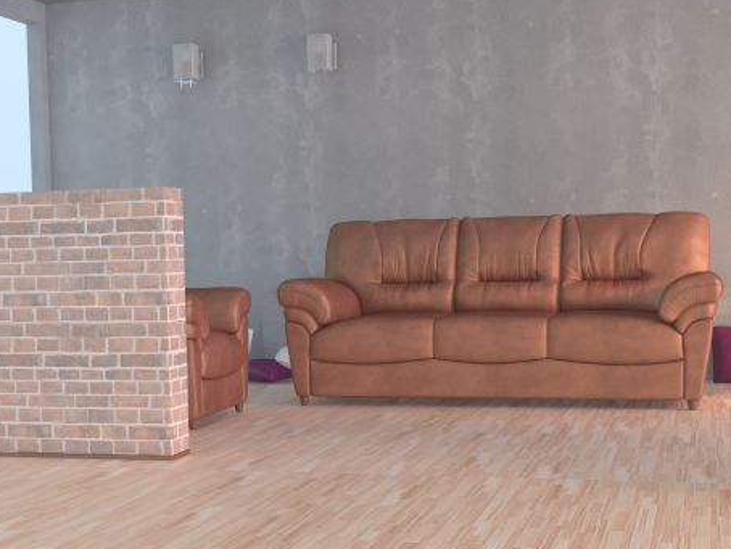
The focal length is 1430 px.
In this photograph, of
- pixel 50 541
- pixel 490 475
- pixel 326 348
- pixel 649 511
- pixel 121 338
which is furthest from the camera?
pixel 326 348

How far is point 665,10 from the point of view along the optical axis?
859 centimetres

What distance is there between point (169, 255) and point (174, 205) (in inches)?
8.1

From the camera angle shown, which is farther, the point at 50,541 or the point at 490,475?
the point at 490,475

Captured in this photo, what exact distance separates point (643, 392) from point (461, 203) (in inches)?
90.7

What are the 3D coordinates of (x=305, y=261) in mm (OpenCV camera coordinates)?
(-388, -80, 9124)

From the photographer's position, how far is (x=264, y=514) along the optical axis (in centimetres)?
432

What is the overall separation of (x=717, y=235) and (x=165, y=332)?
13.8 ft

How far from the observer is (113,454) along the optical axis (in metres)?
5.52

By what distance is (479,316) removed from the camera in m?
7.19

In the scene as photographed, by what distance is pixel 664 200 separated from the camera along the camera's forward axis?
28.3ft

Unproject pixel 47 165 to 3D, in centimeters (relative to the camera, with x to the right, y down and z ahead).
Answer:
(-212, -73, 946)

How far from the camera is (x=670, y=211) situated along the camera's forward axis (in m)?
7.75

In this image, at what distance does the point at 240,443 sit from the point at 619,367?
6.69 ft

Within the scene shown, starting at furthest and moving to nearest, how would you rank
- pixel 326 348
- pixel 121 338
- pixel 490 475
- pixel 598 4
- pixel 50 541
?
1. pixel 598 4
2. pixel 326 348
3. pixel 121 338
4. pixel 490 475
5. pixel 50 541

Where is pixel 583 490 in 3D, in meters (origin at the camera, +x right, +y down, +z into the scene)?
(0.71, 0.71, 4.70)

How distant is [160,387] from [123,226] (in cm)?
64

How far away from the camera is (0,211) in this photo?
221 inches

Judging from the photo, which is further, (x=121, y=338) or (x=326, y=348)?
(x=326, y=348)

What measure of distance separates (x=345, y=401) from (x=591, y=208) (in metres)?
2.15

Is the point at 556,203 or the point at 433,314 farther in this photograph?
the point at 556,203

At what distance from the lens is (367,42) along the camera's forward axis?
9.00 m

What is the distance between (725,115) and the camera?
28.0ft
